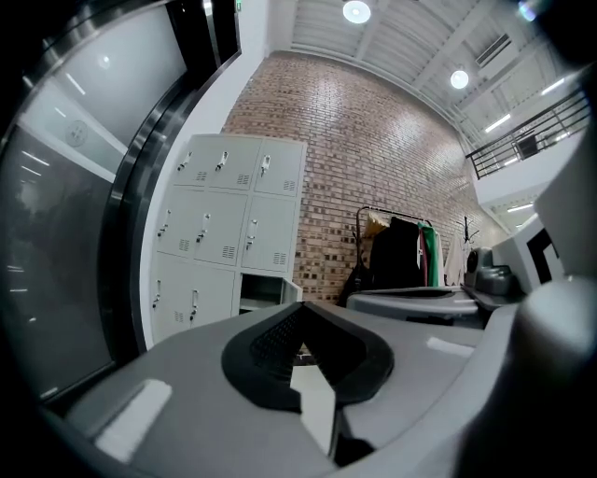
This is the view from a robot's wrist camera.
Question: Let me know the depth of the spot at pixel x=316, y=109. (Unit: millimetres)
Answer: About 1492 mm from the camera.

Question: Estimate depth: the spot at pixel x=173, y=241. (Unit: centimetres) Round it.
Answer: It's 68 cm away.

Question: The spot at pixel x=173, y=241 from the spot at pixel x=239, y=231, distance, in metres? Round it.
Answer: Estimated: 0.43 m.

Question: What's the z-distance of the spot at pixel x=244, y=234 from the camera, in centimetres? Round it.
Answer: Roughly 76 cm from the viewpoint.

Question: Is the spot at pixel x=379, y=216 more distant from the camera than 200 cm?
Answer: No.

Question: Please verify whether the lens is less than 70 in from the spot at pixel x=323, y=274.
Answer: Yes.

